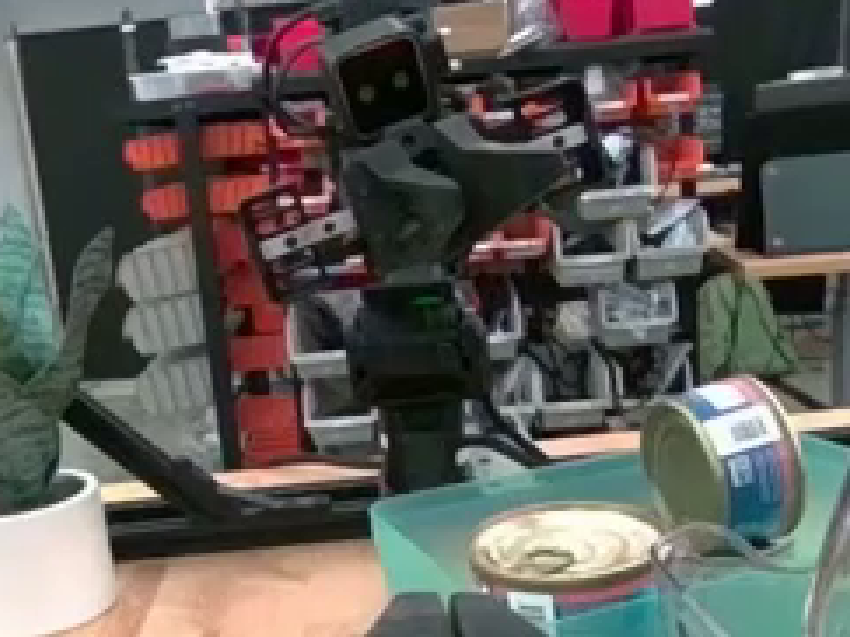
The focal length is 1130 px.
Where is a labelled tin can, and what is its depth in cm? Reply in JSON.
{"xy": [718, 442], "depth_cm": 50.0}
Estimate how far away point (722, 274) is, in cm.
241.9
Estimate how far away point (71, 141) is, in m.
4.048
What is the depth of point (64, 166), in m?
4.037
